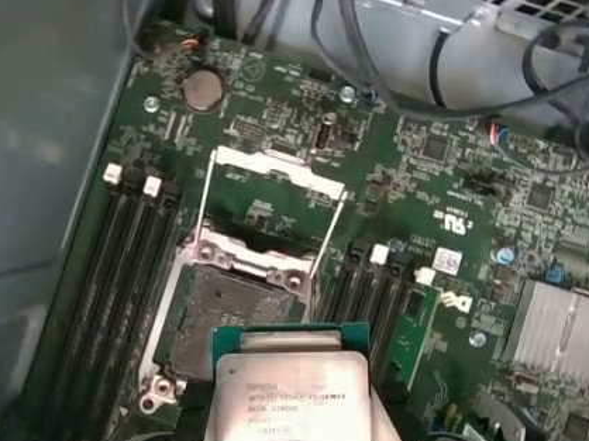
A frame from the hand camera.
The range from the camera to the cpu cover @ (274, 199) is 28.7 centimeters.
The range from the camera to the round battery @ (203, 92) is 28.3 centimeters.
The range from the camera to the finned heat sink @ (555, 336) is 27.2 centimeters.
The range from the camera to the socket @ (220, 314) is 28.1 centimeters.
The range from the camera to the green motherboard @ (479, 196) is 28.5 centimeters.
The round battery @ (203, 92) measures 2.1 centimeters across.
